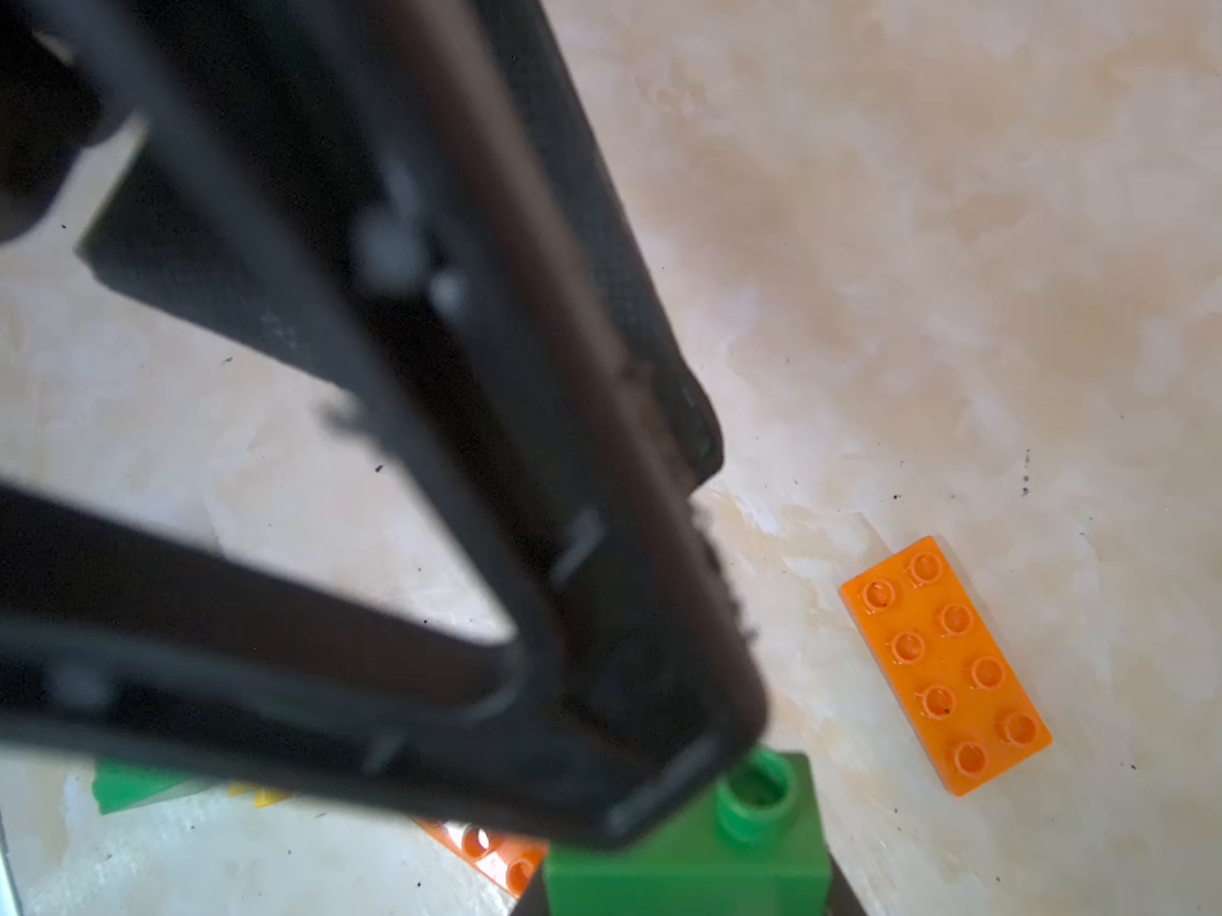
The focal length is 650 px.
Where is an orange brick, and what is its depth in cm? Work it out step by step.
Pixel: (952, 676)
Edge pixels: (896, 694), (992, 638)
Size in the image = sqrt((992 - 896)**2 + (694 - 638)**2) = 111 px
Real size ~ 3.2 cm
Distance from the camera = focal length * real size / size in the image = 650 * 3.2 / 111 = 18.7 cm
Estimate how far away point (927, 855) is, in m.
0.19
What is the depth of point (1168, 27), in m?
0.24
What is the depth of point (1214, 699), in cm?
19.1
